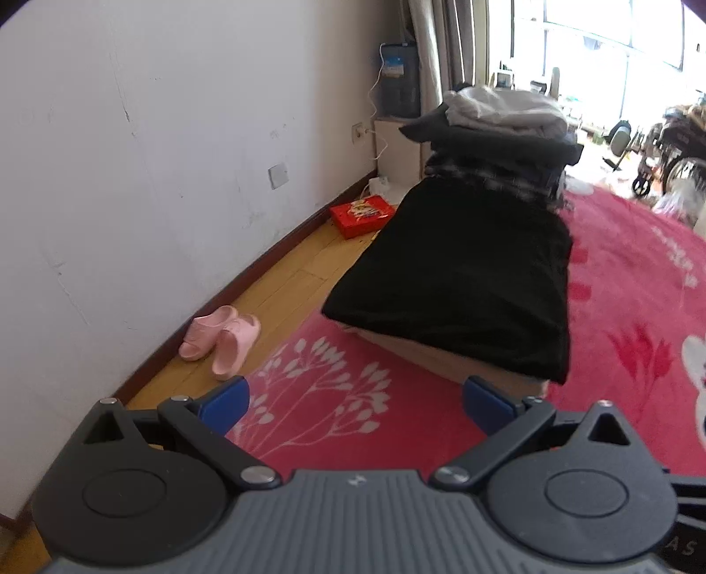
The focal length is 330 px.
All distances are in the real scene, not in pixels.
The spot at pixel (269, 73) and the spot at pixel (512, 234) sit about 39.6 inches from each other.
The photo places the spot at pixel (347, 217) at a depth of 53.6 inches.
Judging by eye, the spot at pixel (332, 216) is 56.0 inches from the camera.
